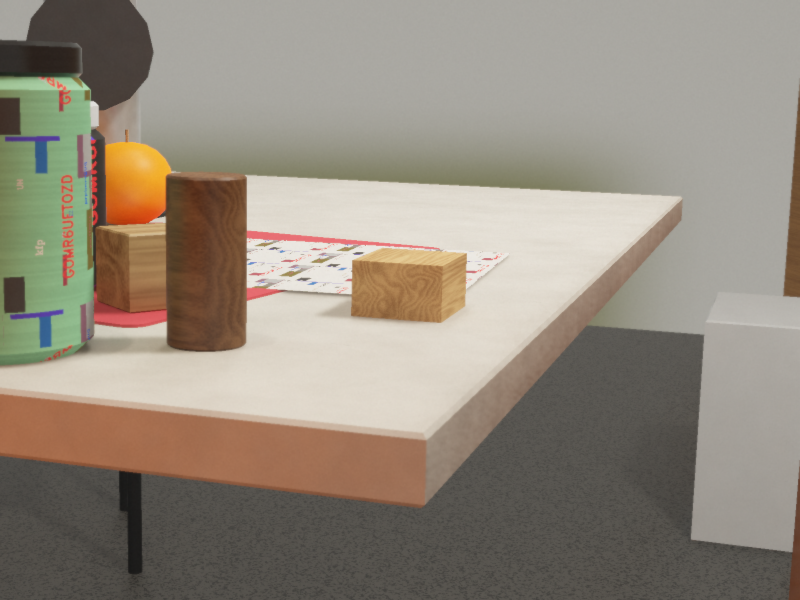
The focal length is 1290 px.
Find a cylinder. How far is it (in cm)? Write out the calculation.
Pixel: (206, 261)
Edges: (206, 172), (206, 351)
Size in pixels = 351 − 172 = 179 px
Real size ≈ 8.1 cm
Depth = focal length × real size / size in pixels = 1290 × 8.1 / 179 = 58.4 cm
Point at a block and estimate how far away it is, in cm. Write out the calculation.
Pixel: (132, 267)
Edges: (131, 225), (131, 313)
Size in pixels = 313 − 225 = 88 px
Real size ≈ 4.7 cm
Depth = focal length × real size / size in pixels = 1290 × 4.7 / 88 = 68.9 cm
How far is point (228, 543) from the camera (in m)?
2.737
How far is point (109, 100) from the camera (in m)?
1.064
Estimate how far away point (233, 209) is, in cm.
58.2
